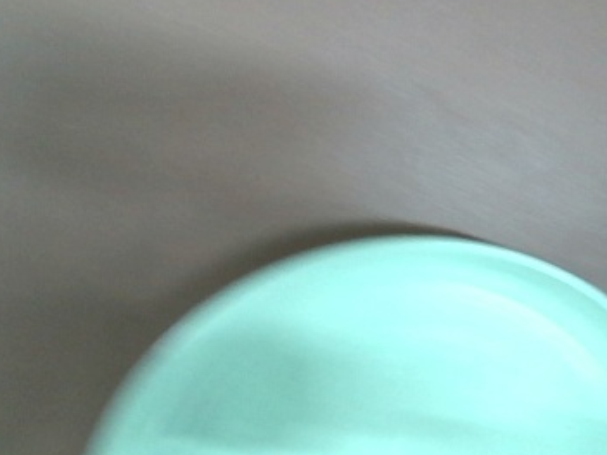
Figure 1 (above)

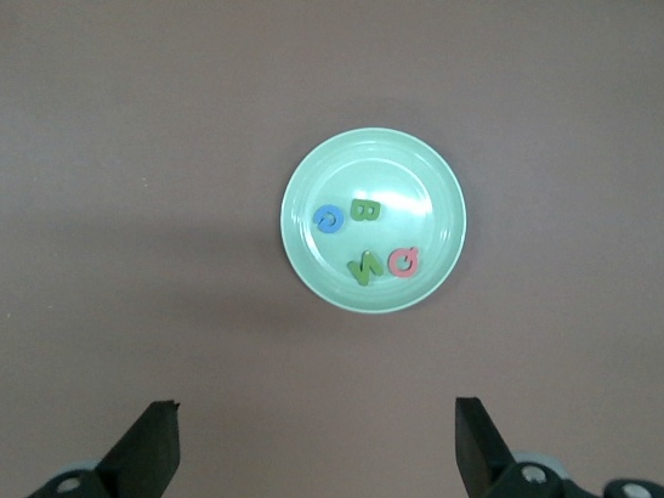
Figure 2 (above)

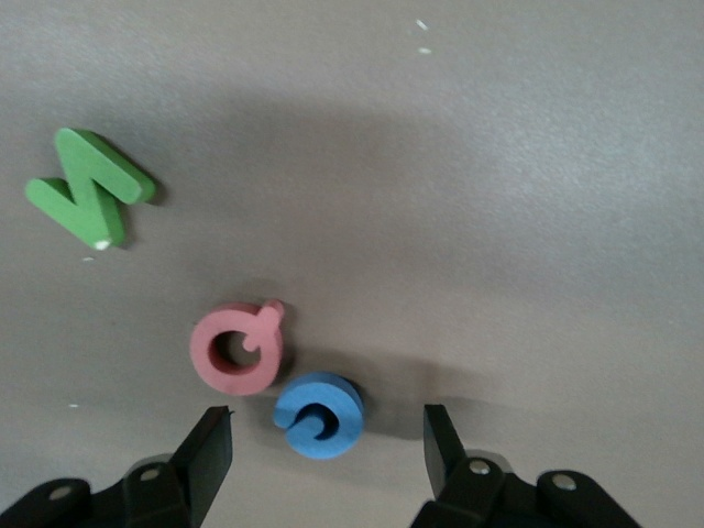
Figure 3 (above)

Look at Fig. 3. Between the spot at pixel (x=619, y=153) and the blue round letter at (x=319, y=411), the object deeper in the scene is the blue round letter at (x=319, y=411).
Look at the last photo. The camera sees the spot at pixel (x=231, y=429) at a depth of 6.6 inches.
